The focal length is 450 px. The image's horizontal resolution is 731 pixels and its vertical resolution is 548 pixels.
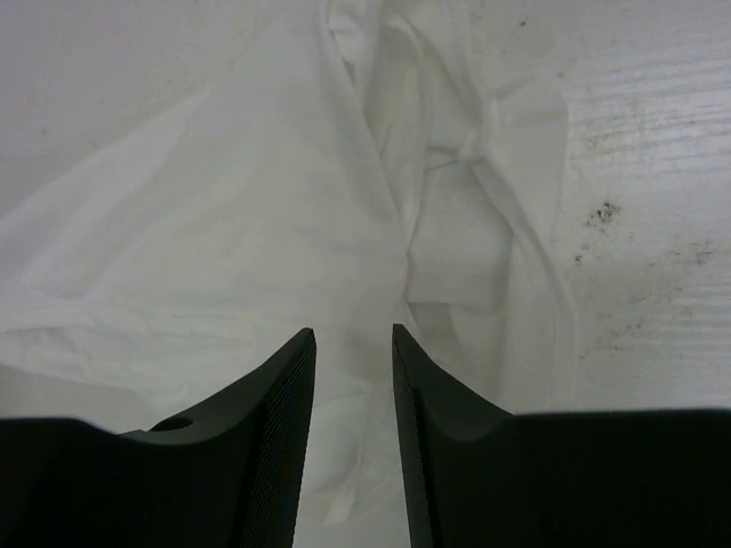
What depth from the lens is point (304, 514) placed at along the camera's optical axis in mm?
231

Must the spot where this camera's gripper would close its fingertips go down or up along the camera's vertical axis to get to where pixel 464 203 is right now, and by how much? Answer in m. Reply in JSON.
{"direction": "up", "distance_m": 0.049}

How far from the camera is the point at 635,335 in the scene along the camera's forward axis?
0.159 metres

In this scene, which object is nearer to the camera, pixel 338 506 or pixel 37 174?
pixel 338 506

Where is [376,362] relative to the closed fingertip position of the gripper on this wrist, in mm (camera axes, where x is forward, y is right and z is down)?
(55, 9, 19)

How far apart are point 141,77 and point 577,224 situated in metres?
0.240

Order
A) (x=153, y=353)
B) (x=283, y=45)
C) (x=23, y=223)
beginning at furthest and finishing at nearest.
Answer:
(x=23, y=223) → (x=153, y=353) → (x=283, y=45)

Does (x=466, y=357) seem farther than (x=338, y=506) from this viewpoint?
No

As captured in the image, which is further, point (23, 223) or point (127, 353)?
point (23, 223)

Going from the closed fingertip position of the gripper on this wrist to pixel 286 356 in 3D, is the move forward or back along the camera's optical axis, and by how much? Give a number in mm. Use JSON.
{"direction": "back", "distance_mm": 33}

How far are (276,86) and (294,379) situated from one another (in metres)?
0.160

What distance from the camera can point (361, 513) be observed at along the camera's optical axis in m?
0.216

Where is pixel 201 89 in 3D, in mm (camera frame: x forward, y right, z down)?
(232, -86, -98)

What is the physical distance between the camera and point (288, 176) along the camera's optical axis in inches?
8.42

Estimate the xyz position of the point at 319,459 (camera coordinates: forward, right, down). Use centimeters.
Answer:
(22.3, -2.4, 9.0)

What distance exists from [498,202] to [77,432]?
0.163m

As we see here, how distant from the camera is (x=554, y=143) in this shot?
16.3 cm

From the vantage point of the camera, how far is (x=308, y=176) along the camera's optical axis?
0.209 metres

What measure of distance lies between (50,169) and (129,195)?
3.23 inches

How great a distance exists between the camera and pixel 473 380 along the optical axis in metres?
0.186

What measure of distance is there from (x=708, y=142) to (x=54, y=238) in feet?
1.141

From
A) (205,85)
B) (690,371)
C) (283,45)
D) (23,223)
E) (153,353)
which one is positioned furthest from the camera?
(23,223)

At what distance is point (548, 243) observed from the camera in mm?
168

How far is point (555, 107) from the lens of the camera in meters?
0.162

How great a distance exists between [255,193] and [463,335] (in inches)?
4.79

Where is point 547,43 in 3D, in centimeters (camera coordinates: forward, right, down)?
(16.1, 6.5, -8.5)

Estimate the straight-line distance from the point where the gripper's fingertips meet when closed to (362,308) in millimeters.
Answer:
56
